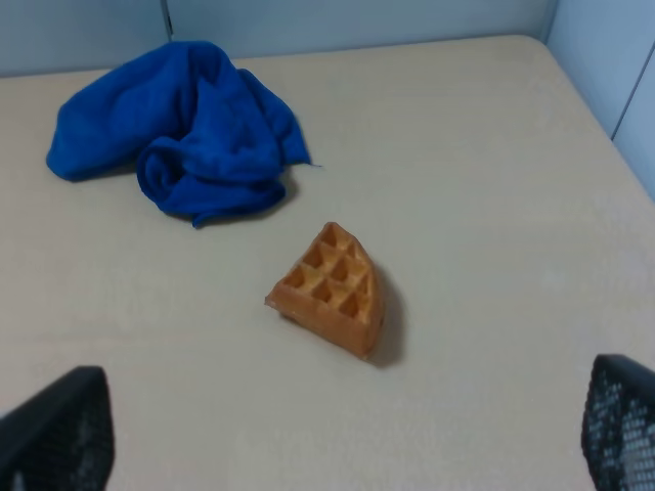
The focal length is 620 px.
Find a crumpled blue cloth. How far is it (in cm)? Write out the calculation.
Position in the image: (183, 128)
Edges: (81, 90), (288, 165)
Size in pixels = √((288 - 81)² + (165 - 90)²) = 220 px
True size ≈ 18.3 cm
Distance = focal length × true size / size in pixels = 620 × 18.3 / 220 = 51.6 cm
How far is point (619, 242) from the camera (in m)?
0.49
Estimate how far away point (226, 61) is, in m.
0.56
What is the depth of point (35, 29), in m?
0.60
